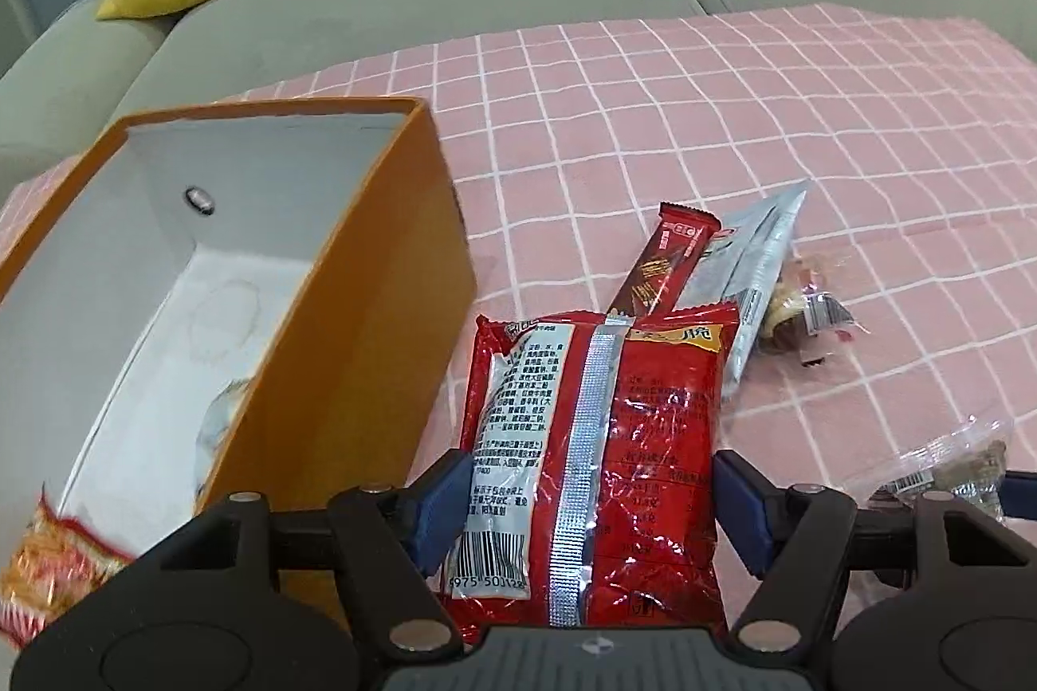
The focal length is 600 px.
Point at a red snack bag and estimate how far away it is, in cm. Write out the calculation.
Pixel: (591, 416)
Edge pixels: (475, 466), (710, 477)
Apparent span = √((710 − 475)² + (477 − 466)²) = 235 px
Physical span ≈ 5.7 cm
Depth = focal length × physical span ÷ apparent span = 600 × 5.7 ÷ 235 = 14.6 cm
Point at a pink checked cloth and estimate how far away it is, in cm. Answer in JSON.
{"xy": [1003, 251], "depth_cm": 31.4}
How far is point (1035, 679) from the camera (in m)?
0.042
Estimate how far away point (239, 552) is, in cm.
6.9
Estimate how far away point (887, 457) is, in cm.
24.3
